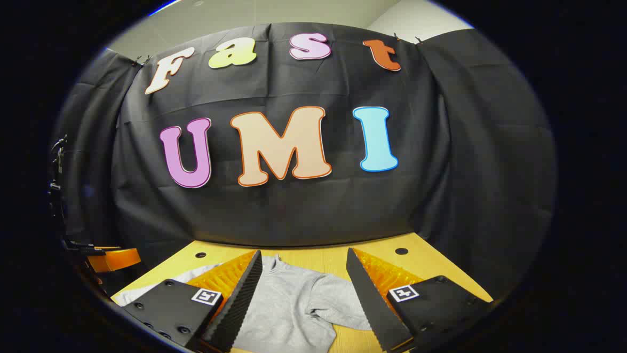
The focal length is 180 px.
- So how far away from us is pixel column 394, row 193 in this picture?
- About 650 millimetres.
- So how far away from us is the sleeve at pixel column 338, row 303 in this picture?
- About 326 millimetres.
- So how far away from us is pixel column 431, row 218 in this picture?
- About 681 millimetres.
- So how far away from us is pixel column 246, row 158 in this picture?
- About 593 millimetres.
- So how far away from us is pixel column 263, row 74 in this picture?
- About 582 millimetres.
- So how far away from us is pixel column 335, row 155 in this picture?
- About 642 millimetres.
